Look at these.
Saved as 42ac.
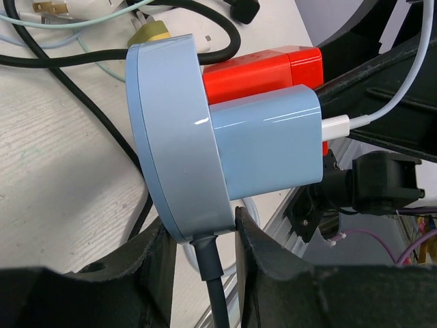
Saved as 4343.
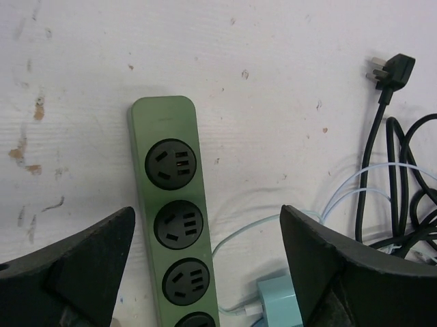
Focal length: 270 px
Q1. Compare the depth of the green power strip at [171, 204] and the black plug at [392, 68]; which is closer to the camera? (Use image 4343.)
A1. green power strip

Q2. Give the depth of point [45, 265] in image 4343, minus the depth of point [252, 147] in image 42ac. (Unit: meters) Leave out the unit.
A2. -0.030

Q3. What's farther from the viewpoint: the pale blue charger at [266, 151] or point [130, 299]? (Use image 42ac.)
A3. pale blue charger at [266, 151]

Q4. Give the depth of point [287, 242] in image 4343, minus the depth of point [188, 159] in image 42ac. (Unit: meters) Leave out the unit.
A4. 0.042

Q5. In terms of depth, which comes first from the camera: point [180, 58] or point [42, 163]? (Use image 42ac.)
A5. point [180, 58]

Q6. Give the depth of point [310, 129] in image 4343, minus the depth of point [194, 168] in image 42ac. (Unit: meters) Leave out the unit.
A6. 0.177

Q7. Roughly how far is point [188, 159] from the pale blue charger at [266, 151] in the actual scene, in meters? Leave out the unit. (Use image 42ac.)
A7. 0.032

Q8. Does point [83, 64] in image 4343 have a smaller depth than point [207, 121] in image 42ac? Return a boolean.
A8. False

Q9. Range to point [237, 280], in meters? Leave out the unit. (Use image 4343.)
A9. 0.250

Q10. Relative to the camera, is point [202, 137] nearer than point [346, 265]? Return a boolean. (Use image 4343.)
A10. False

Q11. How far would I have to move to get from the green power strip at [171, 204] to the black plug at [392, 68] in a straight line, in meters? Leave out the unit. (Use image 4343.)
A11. 0.273

